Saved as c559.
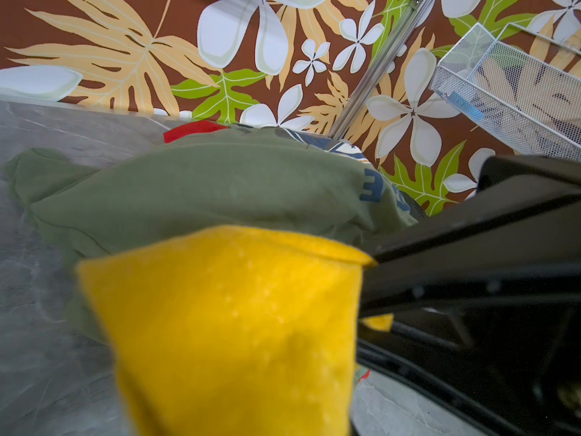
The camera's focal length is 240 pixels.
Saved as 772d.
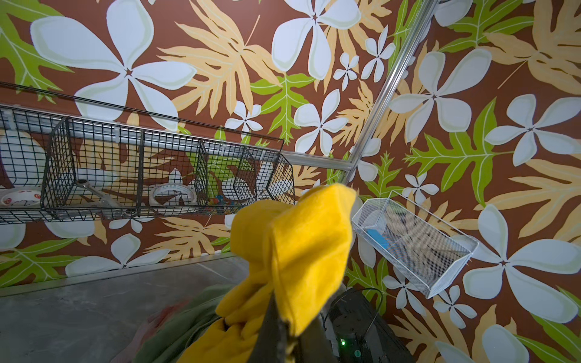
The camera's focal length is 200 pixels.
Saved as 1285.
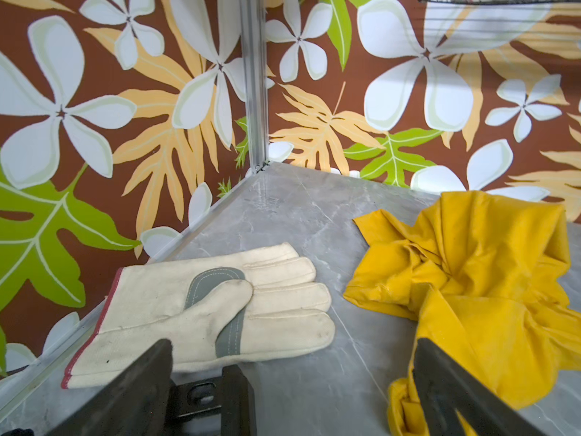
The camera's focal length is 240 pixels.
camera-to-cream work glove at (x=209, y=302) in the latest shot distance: 26.2 cm
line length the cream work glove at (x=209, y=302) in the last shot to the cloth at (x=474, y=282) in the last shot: 26.2 cm
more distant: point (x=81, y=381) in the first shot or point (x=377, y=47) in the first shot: point (x=377, y=47) in the first shot
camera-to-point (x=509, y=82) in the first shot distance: 46.7 cm
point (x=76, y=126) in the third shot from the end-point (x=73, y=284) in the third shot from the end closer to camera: point (x=73, y=284) in the third shot from the end
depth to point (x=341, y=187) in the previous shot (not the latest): 9.0 cm
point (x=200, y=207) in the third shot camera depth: 47.9 cm
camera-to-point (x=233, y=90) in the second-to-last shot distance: 48.6 cm
